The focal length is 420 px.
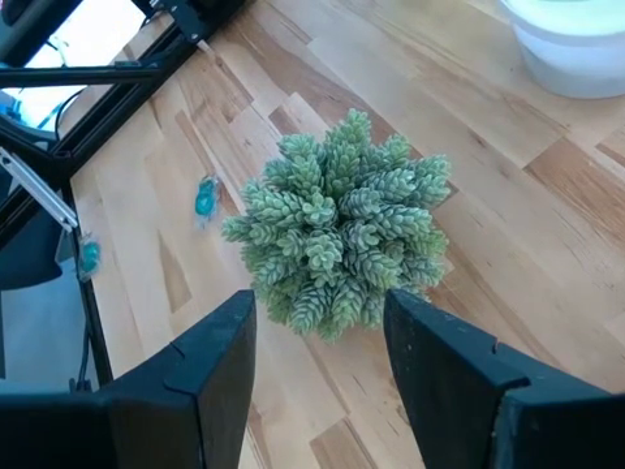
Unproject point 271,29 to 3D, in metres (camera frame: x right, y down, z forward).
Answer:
(-0.055, -0.272, 0.554)

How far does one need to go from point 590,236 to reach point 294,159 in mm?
212

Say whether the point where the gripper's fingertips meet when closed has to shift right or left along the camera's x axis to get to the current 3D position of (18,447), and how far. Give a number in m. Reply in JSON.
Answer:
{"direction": "left", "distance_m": 0.028}

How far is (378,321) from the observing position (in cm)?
27.1

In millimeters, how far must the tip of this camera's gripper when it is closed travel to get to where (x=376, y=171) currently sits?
172

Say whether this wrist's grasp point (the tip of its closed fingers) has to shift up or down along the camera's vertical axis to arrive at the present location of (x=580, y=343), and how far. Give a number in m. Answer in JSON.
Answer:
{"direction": "down", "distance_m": 0.052}

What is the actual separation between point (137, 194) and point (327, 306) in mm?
405

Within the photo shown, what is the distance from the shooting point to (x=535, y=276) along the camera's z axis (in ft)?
1.013

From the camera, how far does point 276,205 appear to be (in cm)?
25.5

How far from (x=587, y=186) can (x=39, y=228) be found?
132.7 cm

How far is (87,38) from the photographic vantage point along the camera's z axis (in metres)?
0.946

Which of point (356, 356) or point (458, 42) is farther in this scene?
point (458, 42)

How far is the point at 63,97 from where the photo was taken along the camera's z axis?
76.4 centimetres

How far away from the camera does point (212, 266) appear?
45.3 cm

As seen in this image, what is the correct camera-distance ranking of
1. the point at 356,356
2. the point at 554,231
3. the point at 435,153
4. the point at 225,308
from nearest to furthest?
the point at 225,308
the point at 554,231
the point at 356,356
the point at 435,153

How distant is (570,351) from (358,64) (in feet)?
1.102

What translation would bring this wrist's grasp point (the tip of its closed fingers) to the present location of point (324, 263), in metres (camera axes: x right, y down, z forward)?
(0.003, -0.002, 0.132)

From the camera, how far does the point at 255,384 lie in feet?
1.237

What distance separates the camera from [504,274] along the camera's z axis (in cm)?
31.8

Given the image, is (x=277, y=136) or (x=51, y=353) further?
(x=51, y=353)

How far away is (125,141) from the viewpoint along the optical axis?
0.625 metres

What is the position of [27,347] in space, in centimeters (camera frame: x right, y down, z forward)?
(-142.5, 56.5, 200.5)

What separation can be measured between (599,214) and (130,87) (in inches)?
24.82

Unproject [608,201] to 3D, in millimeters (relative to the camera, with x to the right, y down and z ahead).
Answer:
(206, -23, 305)

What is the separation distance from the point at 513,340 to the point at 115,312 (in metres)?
0.431

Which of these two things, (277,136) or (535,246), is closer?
(535,246)

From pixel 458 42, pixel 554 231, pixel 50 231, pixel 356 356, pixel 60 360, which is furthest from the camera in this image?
pixel 60 360
